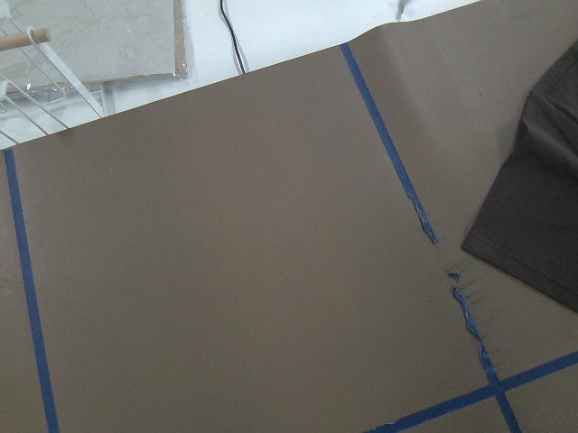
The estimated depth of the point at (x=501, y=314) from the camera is 0.407 m.
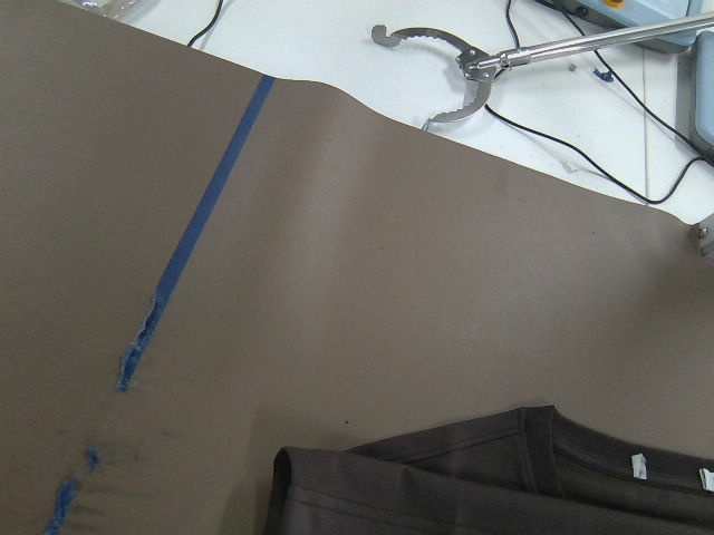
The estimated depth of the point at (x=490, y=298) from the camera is 0.360 m.
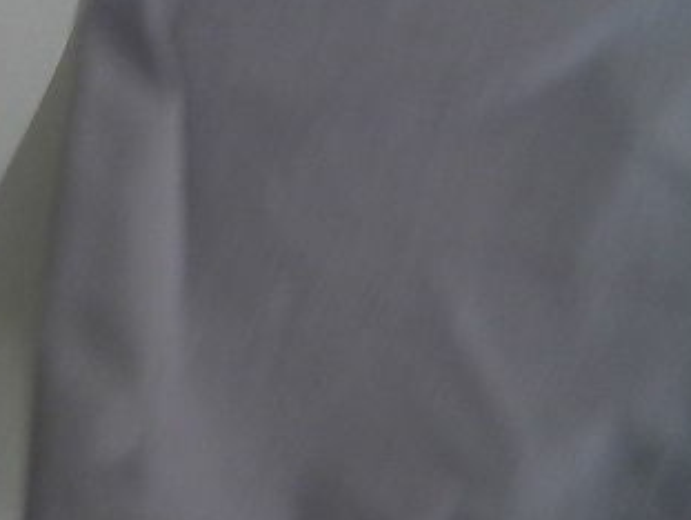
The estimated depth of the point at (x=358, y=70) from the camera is 0.292 m.
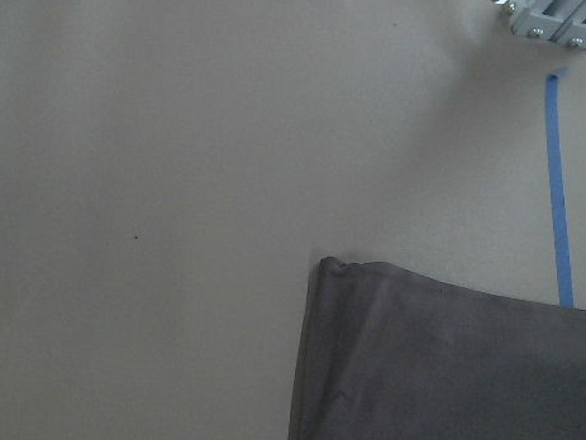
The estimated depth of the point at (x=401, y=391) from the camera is 0.330 m.
